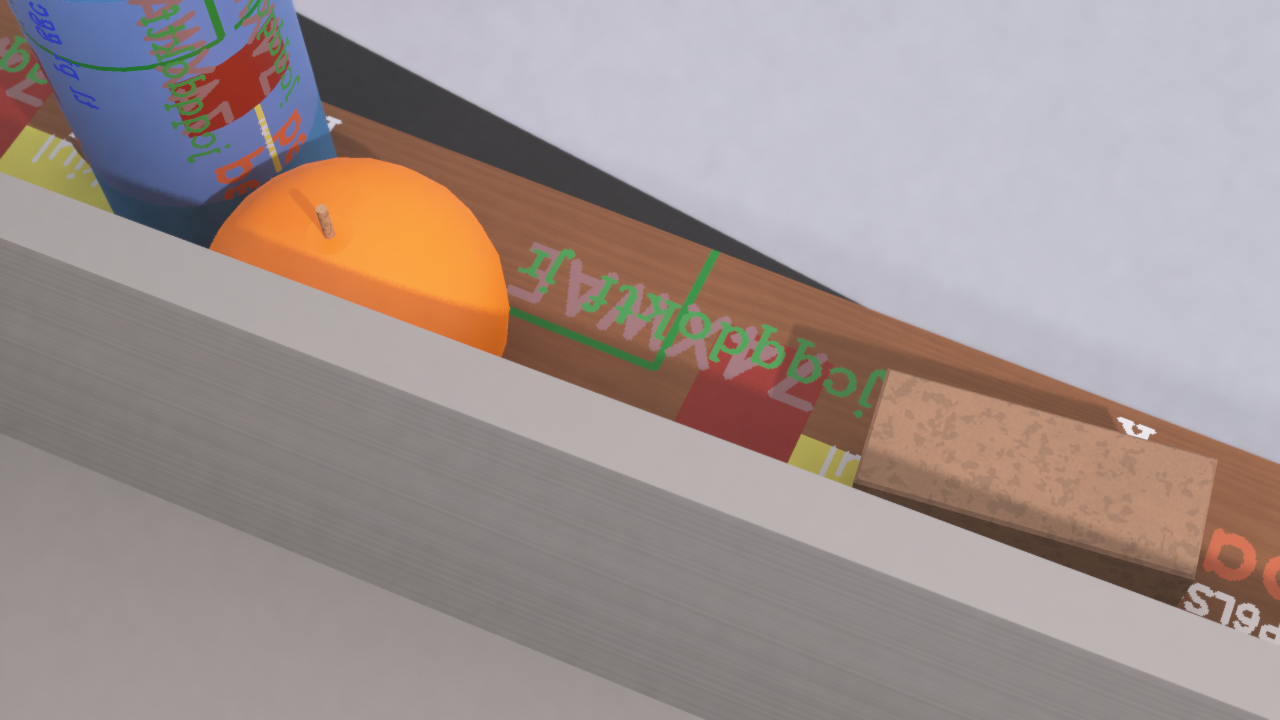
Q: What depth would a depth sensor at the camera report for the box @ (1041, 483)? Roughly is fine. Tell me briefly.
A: The box @ (1041, 483) has a depth from the camera of 15 in.
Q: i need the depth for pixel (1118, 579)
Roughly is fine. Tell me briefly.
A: Seen from the camera, pixel (1118, 579) lies at a depth of 15 in.
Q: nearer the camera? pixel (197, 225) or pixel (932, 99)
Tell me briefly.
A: From the camera's viewpoint, the closer of pixel (197, 225) and pixel (932, 99) is pixel (197, 225).
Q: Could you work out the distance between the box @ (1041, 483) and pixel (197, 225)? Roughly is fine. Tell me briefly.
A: Pixel (197, 225) lies at a distance from the box @ (1041, 483) of about 8 in.
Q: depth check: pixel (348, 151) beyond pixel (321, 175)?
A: Yes.
